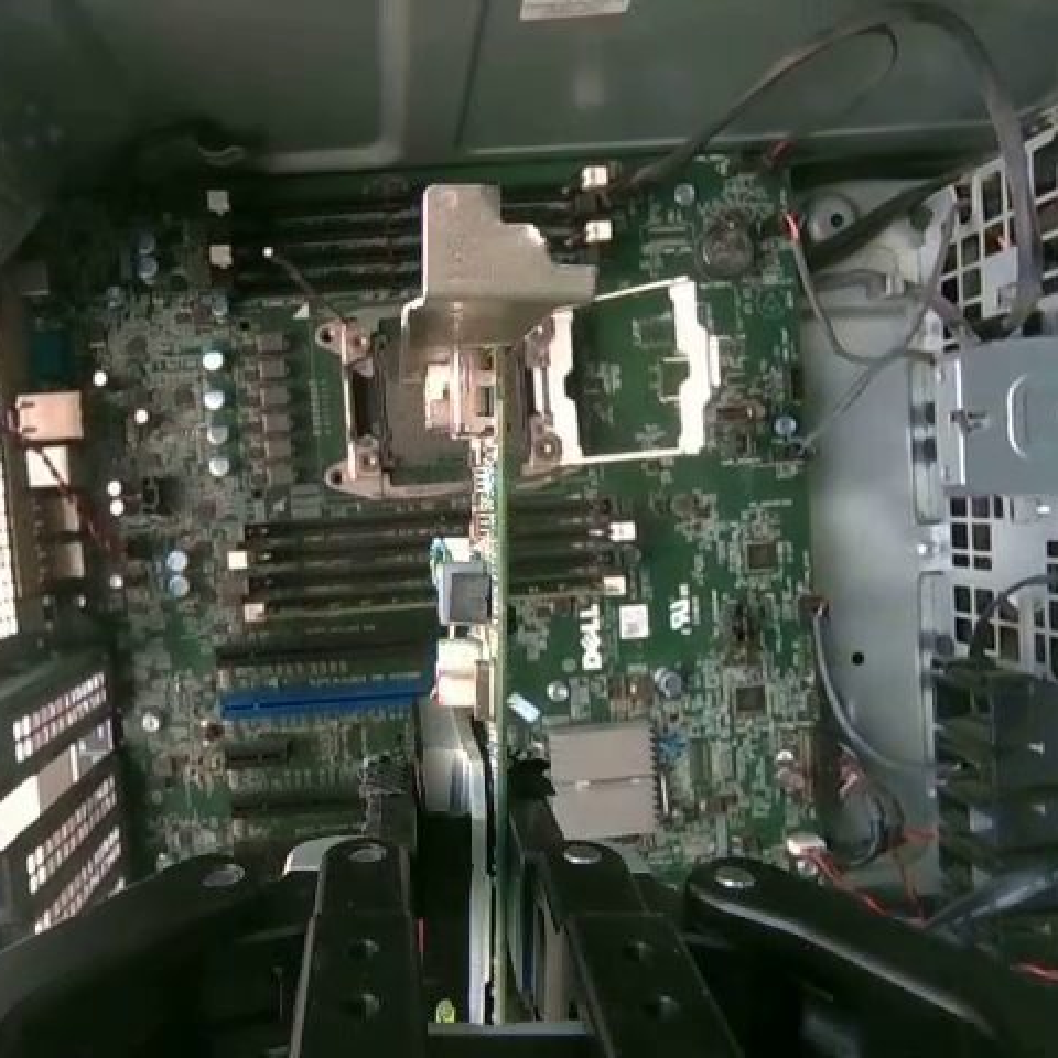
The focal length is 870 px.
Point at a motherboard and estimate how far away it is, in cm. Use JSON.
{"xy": [281, 483], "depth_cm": 34.0}
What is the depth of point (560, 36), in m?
0.254
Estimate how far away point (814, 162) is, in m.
0.352
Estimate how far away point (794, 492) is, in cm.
35.0
